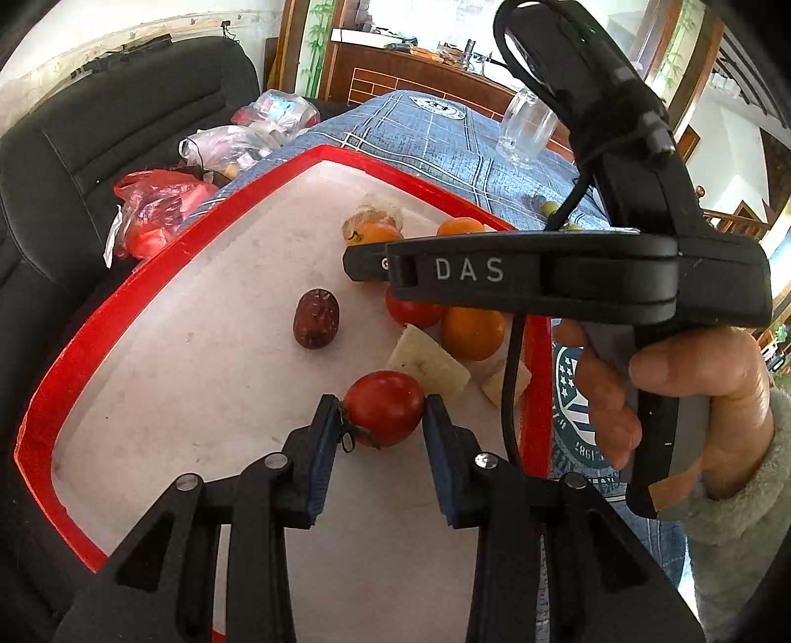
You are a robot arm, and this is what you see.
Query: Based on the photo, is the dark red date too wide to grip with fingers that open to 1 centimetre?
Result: yes
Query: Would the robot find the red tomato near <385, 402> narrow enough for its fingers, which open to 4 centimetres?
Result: yes
